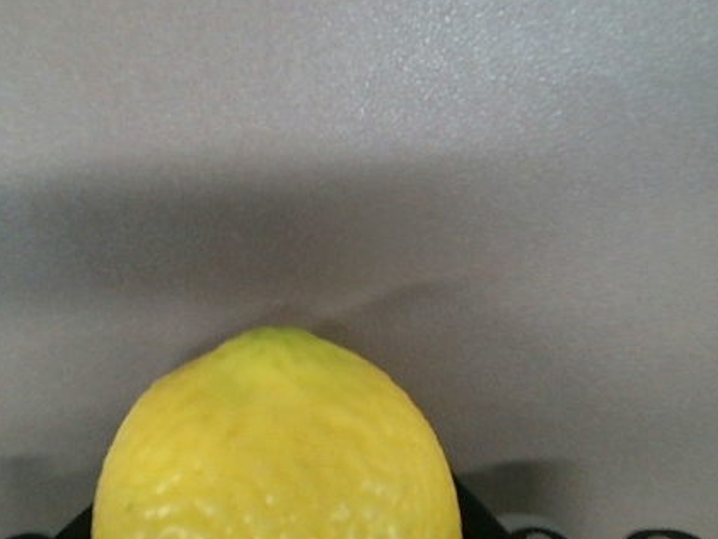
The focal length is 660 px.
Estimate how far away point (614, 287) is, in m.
0.141
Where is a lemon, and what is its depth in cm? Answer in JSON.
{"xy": [275, 495], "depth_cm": 9.9}
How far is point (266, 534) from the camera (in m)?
0.096
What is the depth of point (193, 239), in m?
0.143
